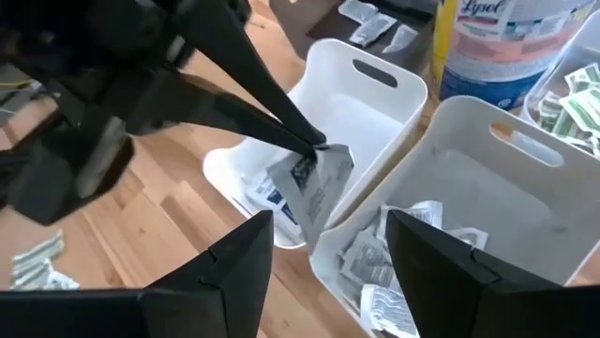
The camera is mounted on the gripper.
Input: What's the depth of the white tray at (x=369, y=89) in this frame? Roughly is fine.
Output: approx. 34 cm
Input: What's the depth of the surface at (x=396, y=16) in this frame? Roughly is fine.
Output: approx. 41 cm
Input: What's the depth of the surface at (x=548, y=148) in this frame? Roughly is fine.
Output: approx. 23 cm
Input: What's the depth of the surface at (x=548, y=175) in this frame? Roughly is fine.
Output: approx. 24 cm
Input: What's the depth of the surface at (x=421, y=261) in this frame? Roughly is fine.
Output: approx. 8 cm
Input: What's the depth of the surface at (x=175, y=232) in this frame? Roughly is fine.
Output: approx. 36 cm
